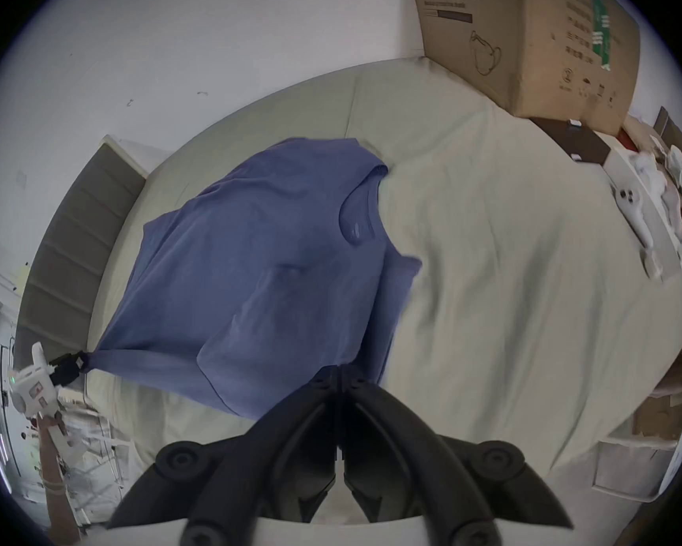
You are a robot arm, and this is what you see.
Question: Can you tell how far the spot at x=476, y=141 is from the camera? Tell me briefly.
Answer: Roughly 0.300 m from the viewpoint.

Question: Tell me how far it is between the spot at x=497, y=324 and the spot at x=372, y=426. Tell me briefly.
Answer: About 0.198 m, straight-line.

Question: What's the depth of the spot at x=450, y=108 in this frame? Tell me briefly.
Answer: That's 0.358 m.

